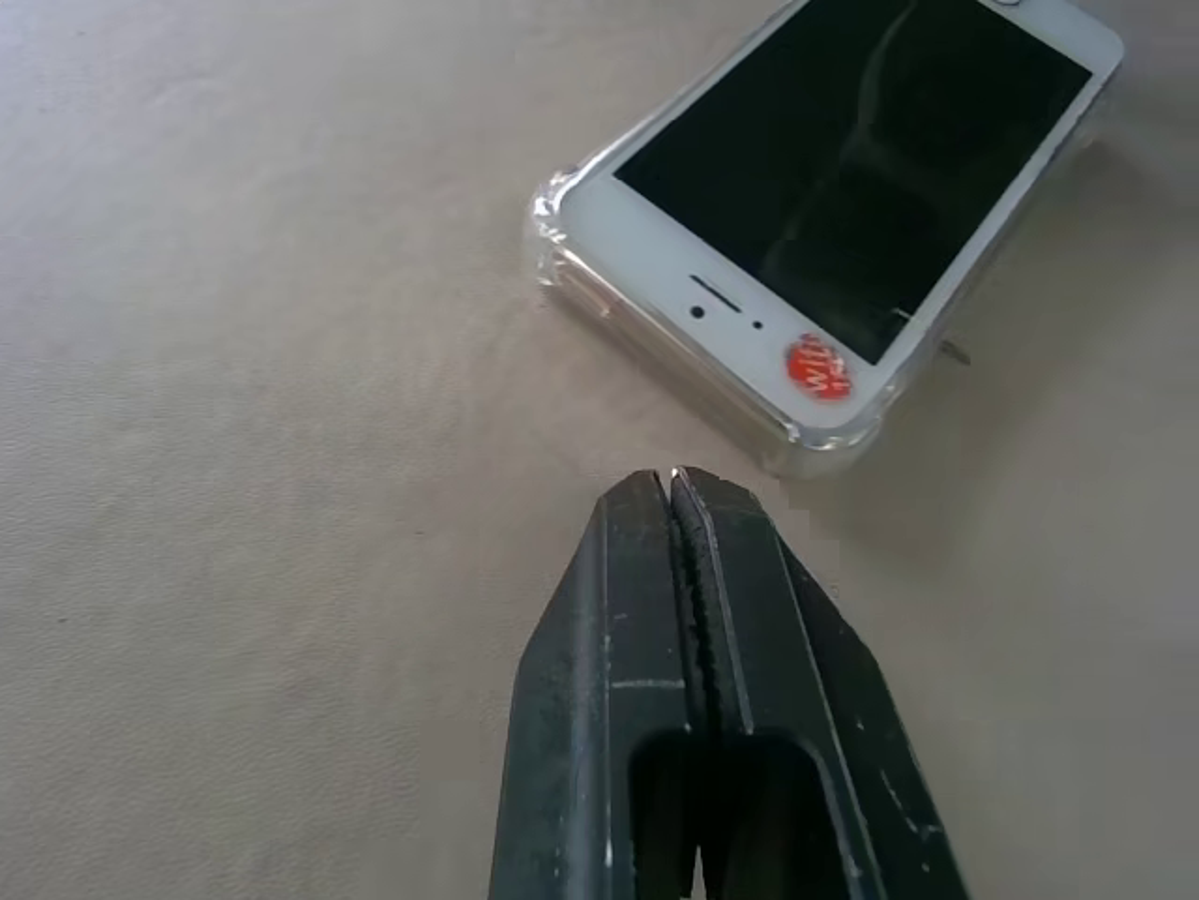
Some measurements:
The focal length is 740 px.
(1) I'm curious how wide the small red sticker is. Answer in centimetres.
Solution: 1.1
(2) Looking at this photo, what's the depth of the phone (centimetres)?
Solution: 12.0
